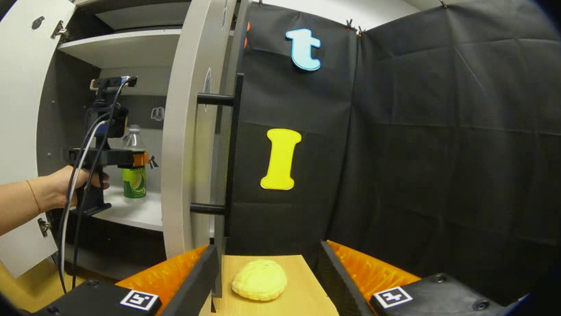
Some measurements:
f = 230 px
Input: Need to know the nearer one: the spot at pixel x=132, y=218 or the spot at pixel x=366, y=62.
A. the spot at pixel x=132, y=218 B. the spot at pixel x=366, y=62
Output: A
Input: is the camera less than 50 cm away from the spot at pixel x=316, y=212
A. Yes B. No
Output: B
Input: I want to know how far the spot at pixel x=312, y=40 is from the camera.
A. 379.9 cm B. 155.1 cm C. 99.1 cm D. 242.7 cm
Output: C
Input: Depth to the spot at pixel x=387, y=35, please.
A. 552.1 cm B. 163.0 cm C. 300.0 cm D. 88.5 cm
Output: D
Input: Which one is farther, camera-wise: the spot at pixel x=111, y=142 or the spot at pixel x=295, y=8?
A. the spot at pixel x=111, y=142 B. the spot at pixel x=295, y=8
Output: B
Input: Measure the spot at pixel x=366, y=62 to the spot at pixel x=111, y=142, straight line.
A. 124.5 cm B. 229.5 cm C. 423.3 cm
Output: A
